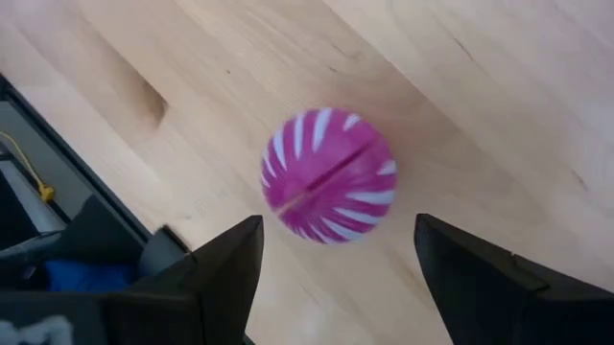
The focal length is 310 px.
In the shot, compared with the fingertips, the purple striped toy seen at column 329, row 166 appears higher.
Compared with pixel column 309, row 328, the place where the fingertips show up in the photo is higher.
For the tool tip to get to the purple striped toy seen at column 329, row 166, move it 0.003 meters left, 0.021 meters up and 0.007 meters forward.
